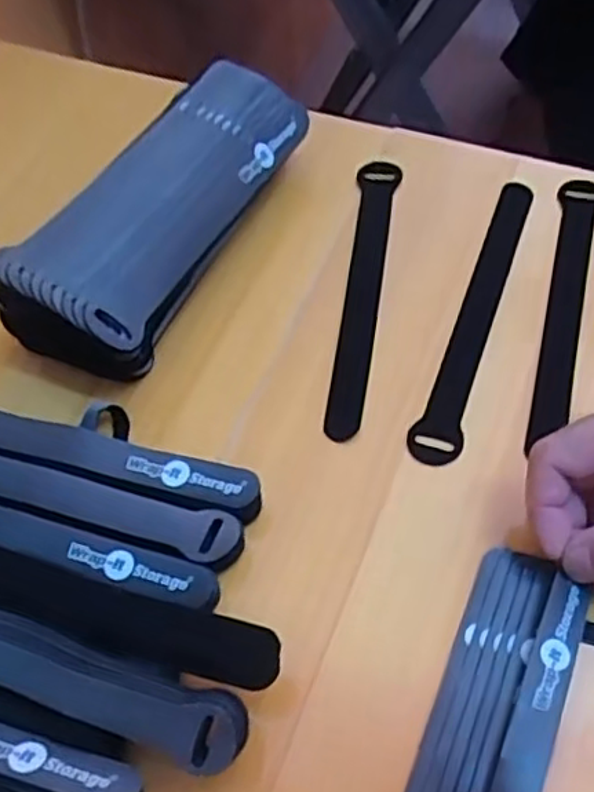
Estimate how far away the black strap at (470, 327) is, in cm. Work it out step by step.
Edge pixels: (531, 192), (426, 465)
Actual span ≈ 15.9 cm
Span in pixels = sqrt((531 - 426)^2 + (465 - 192)^2) = 292 px
Focal length ≈ 770 px
Distance from the camera = focal length * actual span / span in pixels = 770 * 15.9 / 292 = 41.9 cm
